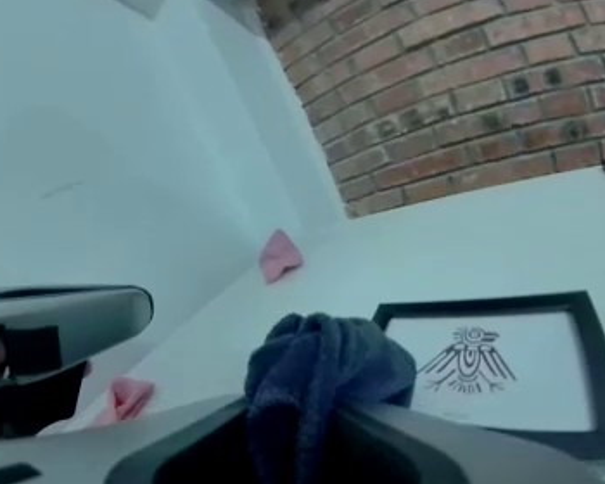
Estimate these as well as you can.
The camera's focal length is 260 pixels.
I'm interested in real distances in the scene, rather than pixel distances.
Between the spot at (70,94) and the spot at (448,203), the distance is 73.0cm.
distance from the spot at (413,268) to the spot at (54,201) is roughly 55.4cm
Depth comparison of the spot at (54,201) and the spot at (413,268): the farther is the spot at (54,201).
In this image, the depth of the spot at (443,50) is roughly 47.4cm.
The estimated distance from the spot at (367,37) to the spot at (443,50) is 17.7cm.
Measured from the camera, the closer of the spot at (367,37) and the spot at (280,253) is the spot at (280,253).
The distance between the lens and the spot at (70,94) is 37.4cm.
